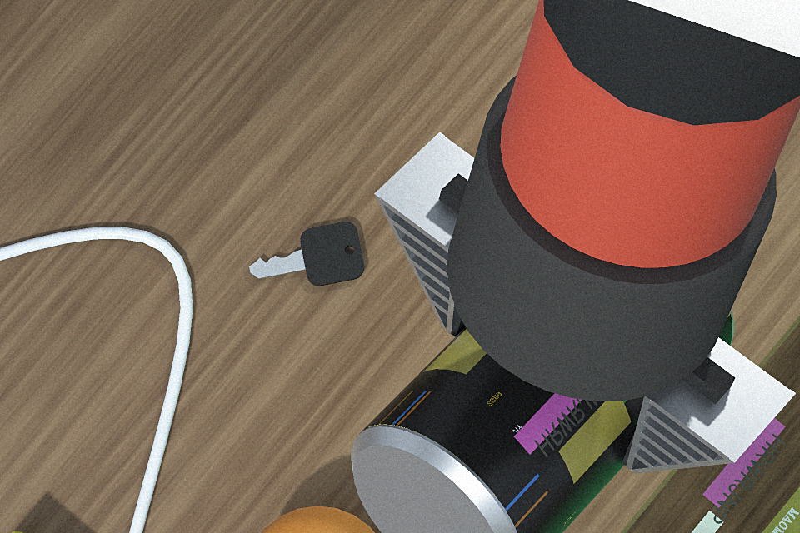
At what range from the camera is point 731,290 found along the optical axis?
826mm

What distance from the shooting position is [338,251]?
123.3 centimetres

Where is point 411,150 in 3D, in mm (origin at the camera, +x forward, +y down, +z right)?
(1242, -49, 5)

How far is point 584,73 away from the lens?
0.746 m

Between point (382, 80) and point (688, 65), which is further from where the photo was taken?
point (382, 80)

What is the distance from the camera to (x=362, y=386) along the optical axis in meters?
1.231

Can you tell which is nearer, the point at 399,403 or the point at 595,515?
the point at 399,403

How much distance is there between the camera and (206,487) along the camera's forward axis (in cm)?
122.6

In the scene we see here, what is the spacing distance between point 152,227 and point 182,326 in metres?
0.045

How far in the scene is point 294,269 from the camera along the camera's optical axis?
4.045ft

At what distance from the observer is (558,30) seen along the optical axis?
749mm

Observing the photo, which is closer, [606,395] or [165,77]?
[606,395]

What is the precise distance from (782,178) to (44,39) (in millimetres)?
318

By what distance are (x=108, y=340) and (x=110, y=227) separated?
47 mm

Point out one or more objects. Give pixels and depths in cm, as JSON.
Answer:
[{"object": "key", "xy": [319, 256], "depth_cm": 123.3}]

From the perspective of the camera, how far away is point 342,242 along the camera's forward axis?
1234 millimetres

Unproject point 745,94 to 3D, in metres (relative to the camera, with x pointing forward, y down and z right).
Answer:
(0.735, -0.043, 0.086)
